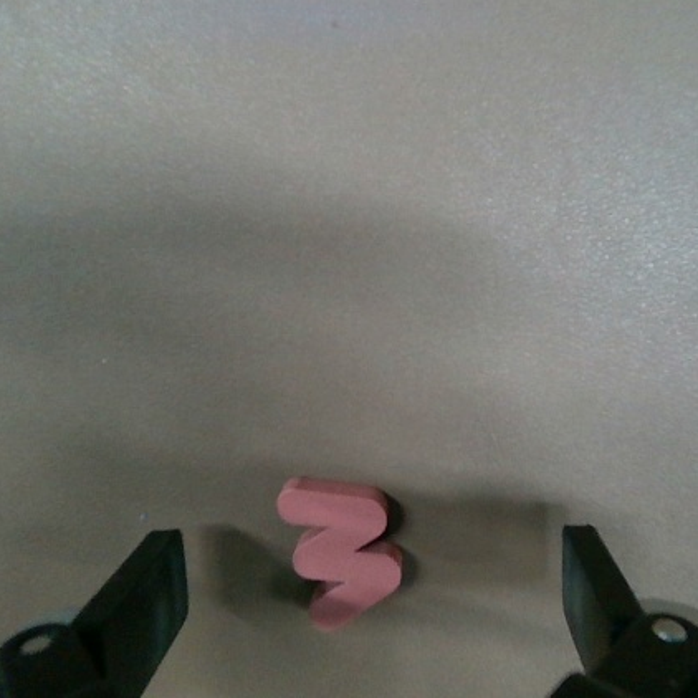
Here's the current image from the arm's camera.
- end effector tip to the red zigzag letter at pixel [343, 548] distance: 16 millimeters
